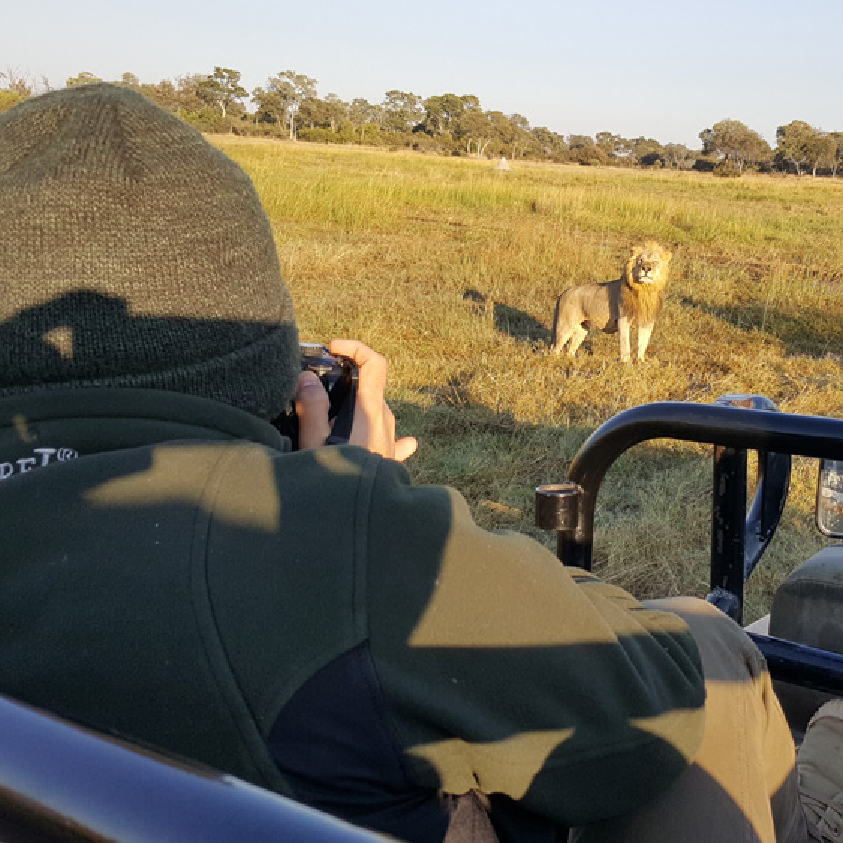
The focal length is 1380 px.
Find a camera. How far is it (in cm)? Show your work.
Location: (334, 388)
Edge pixels: (327, 443), (330, 349)
Apparent size = √((330 − 327)² + (443 − 349)²) = 94 px
Real size ≈ 7.8 cm
Depth = focal length × real size ÷ apparent size = 1380 × 7.8 ÷ 94 = 114.5 cm
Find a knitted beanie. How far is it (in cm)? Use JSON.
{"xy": [111, 261], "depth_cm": 90.1}
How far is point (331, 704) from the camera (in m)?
0.811
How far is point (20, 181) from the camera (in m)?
0.905
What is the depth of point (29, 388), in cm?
89.3
